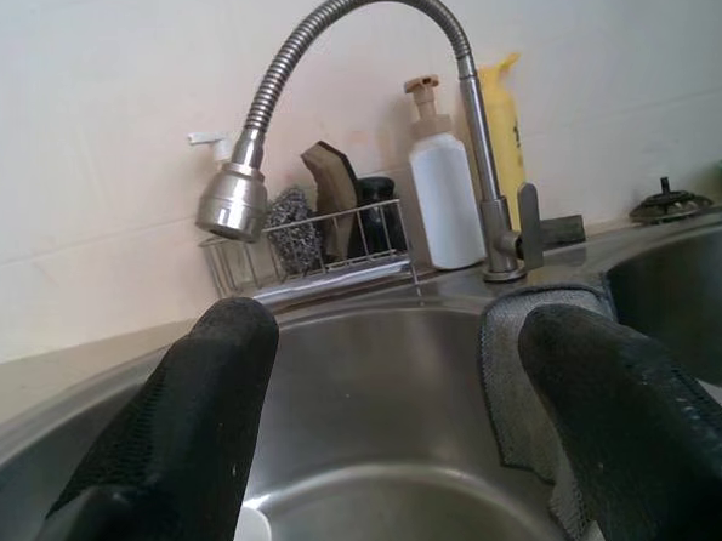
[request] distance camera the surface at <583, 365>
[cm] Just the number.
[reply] 8.1
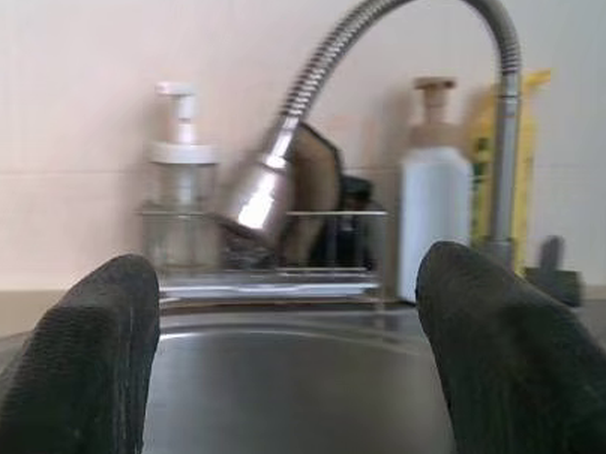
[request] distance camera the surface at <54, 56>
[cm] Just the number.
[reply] 52.0
